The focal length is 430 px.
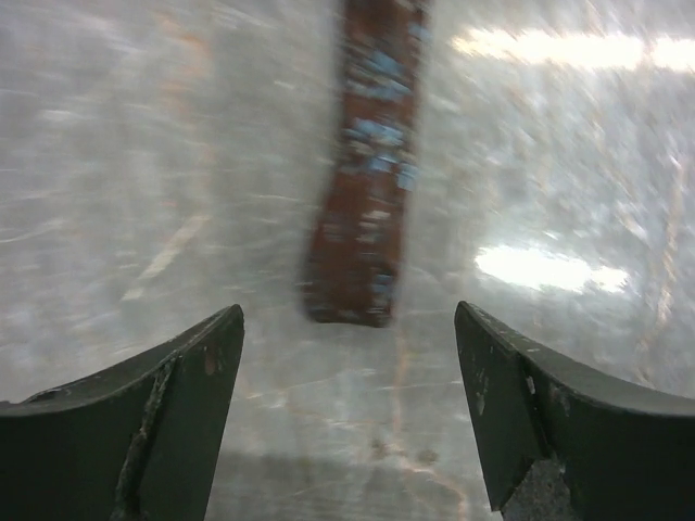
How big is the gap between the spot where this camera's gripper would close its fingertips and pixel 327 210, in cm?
5.8

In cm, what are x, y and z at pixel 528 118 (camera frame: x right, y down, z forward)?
(7.6, -6.3, 18.5)

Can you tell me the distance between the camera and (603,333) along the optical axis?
20.3 cm

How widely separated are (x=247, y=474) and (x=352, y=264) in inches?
6.09

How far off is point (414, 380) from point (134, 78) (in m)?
0.20

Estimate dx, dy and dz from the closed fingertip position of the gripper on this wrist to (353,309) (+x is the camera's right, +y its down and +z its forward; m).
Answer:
(0.002, 0.002, 0.036)

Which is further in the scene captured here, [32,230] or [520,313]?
[32,230]

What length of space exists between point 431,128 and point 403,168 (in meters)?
0.02

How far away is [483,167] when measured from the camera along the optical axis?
192 millimetres

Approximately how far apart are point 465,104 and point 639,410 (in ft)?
0.51

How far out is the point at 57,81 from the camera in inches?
8.22

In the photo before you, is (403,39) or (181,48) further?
(181,48)

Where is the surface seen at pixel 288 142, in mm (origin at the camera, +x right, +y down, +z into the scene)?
(-31, -56, 201)

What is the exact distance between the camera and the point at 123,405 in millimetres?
72

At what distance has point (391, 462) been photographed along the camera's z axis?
0.770 feet

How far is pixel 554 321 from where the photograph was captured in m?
0.20

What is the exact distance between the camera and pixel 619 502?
62 mm

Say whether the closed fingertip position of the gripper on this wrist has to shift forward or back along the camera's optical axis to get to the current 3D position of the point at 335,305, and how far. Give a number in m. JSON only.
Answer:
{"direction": "forward", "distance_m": 0.036}

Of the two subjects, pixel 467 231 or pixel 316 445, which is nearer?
pixel 467 231

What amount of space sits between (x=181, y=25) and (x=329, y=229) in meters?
0.12

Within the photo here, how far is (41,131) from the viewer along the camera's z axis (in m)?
0.22

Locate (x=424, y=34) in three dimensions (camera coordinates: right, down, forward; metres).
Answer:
(0.030, -0.098, 0.183)

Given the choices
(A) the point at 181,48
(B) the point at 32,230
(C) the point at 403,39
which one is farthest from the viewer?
(B) the point at 32,230

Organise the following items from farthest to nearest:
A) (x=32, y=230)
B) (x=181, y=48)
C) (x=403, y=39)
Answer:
1. (x=32, y=230)
2. (x=181, y=48)
3. (x=403, y=39)

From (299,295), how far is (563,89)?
0.15 metres

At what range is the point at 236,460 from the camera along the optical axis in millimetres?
248

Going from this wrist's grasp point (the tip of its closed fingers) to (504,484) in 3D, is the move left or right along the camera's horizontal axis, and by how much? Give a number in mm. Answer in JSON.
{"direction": "right", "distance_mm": 38}
